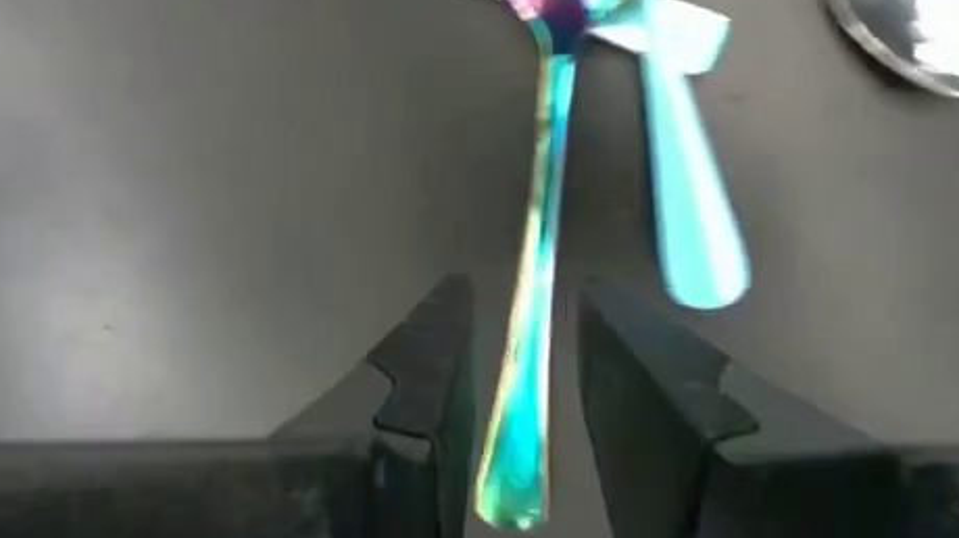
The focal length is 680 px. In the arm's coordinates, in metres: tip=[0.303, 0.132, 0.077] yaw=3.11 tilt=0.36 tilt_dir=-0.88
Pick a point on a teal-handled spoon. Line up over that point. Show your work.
Teal-handled spoon: at (686, 217)
Spot straight below the gripper: (572, 235)
Error right in the picture ~ 0.028 m
Error up in the picture ~ 0.007 m
Picture right, in the arm's axes = (cos(yaw), sin(yaw)) = (cos(3.11), sin(3.11)) = (-1.000, 0.032)
Picture up, in the arm's axes = (-sin(yaw), cos(yaw)) = (-0.032, -1.000)
Move = error right * picture right + error up * picture up = 0.028 * (-1.000, 0.032) + 0.007 * (-0.032, -1.000) = (-0.028, -0.006) m
New position = tip + move = (0.303, 0.132) + (-0.028, -0.006) = (0.275, 0.126) m
Length of the move = sqrt((-0.028)**2 + (-0.006)**2) = 0.029 m
Lined up to begin with (within 0.02 m)? 0.029 >= 0.02, so no
